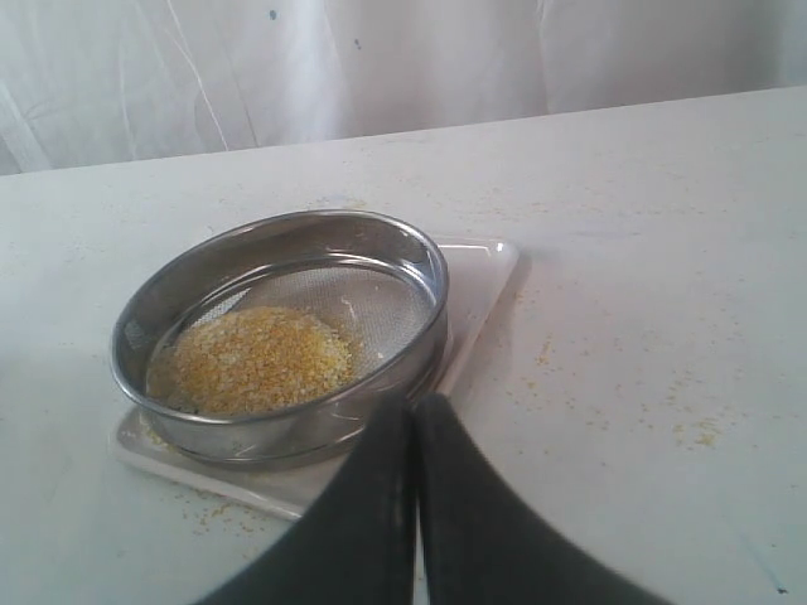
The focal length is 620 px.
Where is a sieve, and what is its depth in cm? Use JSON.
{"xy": [366, 271], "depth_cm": 46.9}
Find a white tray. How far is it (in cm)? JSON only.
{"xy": [481, 264], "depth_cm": 46.5}
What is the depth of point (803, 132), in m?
0.54
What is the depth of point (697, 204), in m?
0.48
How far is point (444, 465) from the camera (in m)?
0.09
